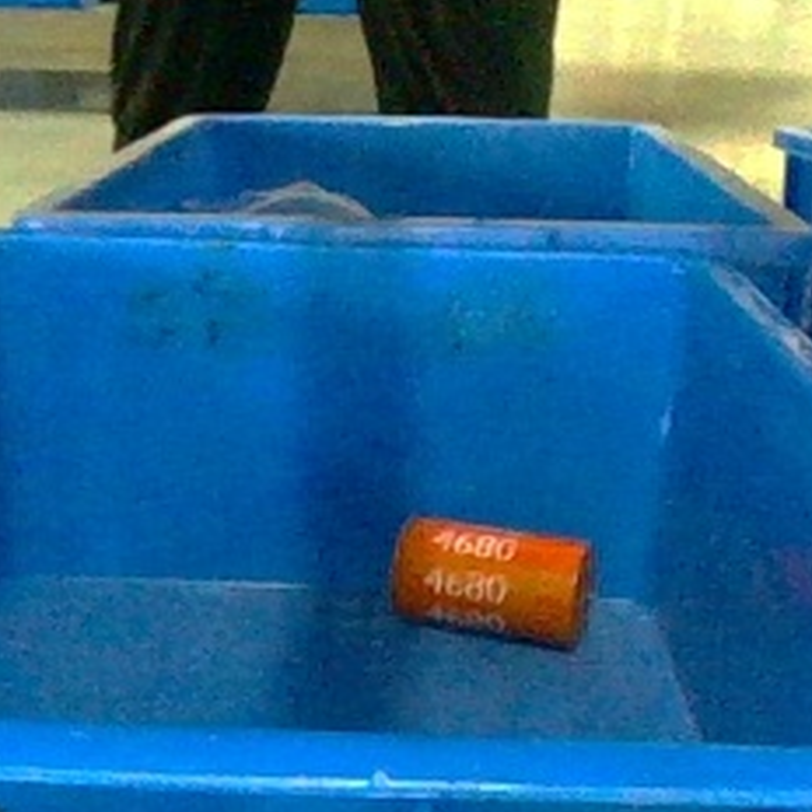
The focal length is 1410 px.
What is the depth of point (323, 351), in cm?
59.7
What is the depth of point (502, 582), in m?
0.574
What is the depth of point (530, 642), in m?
0.587
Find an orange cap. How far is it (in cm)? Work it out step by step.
Position in the image: (516, 586)
Edges: (397, 564), (590, 597)
Size in pixels = √((590 − 397)² + (597 − 564)²) = 196 px
True size ≈ 8.1 cm
Distance = focal length × true size ÷ size in pixels = 1410 × 8.1 ÷ 196 = 58.3 cm
